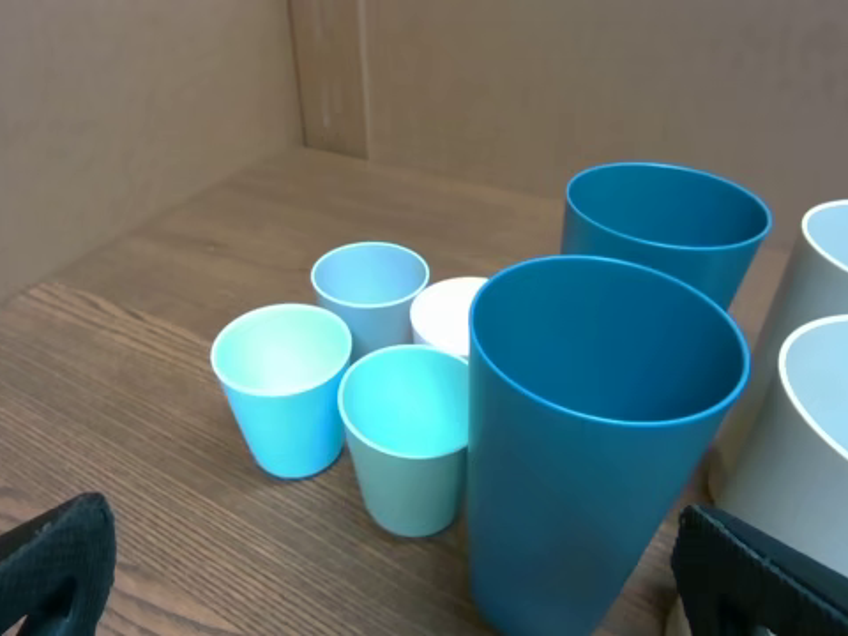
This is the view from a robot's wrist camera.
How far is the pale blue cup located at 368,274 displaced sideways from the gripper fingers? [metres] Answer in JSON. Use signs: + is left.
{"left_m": 0.023}
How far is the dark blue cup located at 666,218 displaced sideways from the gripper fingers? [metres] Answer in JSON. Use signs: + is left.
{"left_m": -0.144}
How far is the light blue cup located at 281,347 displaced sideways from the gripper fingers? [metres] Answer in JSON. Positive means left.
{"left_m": 0.072}
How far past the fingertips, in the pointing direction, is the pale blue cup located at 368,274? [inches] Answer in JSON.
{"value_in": 12.2}
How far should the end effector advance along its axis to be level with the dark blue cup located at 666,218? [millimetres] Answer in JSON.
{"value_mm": 230}
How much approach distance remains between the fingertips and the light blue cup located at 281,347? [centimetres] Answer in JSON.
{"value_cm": 23.8}
